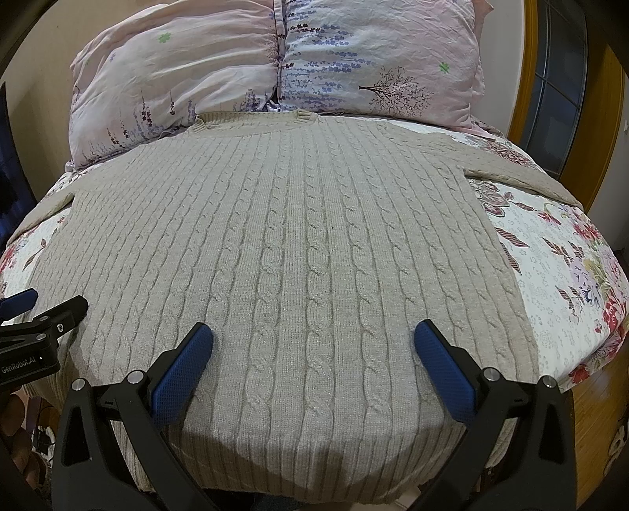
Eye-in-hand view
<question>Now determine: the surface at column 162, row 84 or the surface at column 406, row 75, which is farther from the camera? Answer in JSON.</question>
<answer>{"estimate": "surface at column 406, row 75"}</answer>
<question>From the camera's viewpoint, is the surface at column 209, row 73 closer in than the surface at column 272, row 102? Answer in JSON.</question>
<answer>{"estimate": true}</answer>
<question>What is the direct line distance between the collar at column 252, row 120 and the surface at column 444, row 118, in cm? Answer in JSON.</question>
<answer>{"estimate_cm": 36.8}</answer>
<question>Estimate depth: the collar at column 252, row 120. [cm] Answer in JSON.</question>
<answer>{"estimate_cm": 35.1}</answer>
